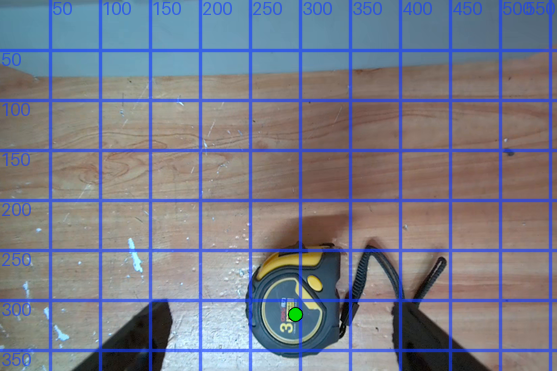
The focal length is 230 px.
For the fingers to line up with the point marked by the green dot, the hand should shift 0.6 cm right.
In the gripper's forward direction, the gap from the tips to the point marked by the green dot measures 3.2 cm.
